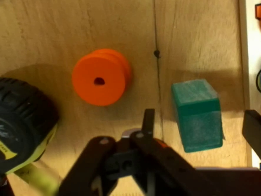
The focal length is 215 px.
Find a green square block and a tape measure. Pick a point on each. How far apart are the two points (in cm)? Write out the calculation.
Green square block: pixel (199, 118), depth: about 13.8 cm
Tape measure: pixel (13, 125), depth: about 13.7 cm
Difference in the image plane: about 11.8 cm
Depth difference = 13.8 - 13.7 = 0.1 cm
Straight-line distance = sqrt(difference in the image plane^2 + depth difference^2) = sqrt(11.8^2 + 0.1^2) = 11.8 cm
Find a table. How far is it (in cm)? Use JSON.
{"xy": [74, 19], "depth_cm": 15.0}
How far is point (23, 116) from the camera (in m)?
0.136
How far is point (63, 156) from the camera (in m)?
0.191
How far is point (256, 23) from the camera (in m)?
0.149
